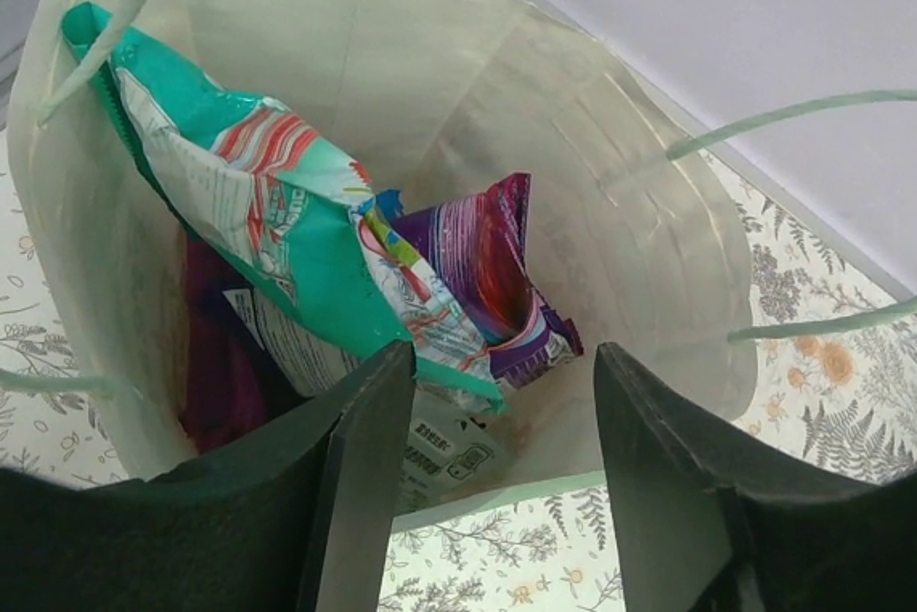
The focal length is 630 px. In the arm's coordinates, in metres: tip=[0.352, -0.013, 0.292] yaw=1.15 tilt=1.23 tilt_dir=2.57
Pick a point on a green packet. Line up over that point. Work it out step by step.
Green packet: at (254, 183)
Where the gripper would land: (332, 435)
Error right in the picture ≈ -0.060 m
Error up in the picture ≈ 0.051 m
Picture right, in the arm's axes = (cos(yaw), sin(yaw)) = (cos(1.15), sin(1.15)) = (0.408, 0.913)
Picture up, in the arm's axes = (-sin(yaw), cos(yaw)) = (-0.913, 0.408)
Move = error right × picture right + error up × picture up = -0.060 × (0.408, 0.913) + 0.051 × (-0.913, 0.408) = (-0.071, -0.034) m
Goal = tip + move = (0.352, -0.013) + (-0.071, -0.034) = (0.281, -0.047) m
Length of the move = √((-0.071)² + (-0.034)²) = 0.079 m
Lined up to begin with (within 0.02 m)? 0.079 ≥ 0.02, so no
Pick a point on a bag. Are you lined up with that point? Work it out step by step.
Bag: at (405, 39)
Where the gripper would land: (332, 435)
Error right in the picture ≈ -0.016 m (as if seen from straight overhead; perspective puts the point's pixel right of the landing spot)
Error up in the picture ≈ 0.135 m
Picture right, in the arm's axes = (cos(yaw), sin(yaw)) = (cos(1.15), sin(1.15)) = (0.408, 0.913)
Picture up, in the arm's axes = (-sin(yaw), cos(yaw)) = (-0.913, 0.408)
Move = error right × picture right + error up × picture up = -0.016 × (0.408, 0.913) + 0.135 × (-0.913, 0.408) = (-0.130, 0.040) m
Goal = tip + move = (0.352, -0.013) + (-0.130, 0.040) = (0.222, 0.027) m
Length of the move = √((-0.130)² + 0.040²) = 0.136 m
Lined up (within 0.02 m)? 0.136 ≥ 0.02, so no
